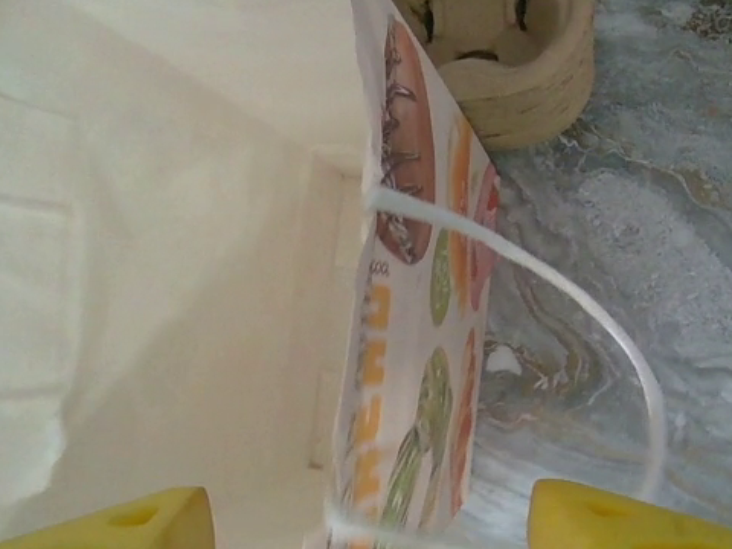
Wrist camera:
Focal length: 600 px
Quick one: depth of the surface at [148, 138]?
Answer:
The surface at [148, 138] sits about 0.246 metres away.
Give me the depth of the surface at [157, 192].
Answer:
0.258 metres.
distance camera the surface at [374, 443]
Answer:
That's 0.169 metres.
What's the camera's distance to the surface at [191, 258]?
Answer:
Roughly 0.282 metres from the viewpoint.
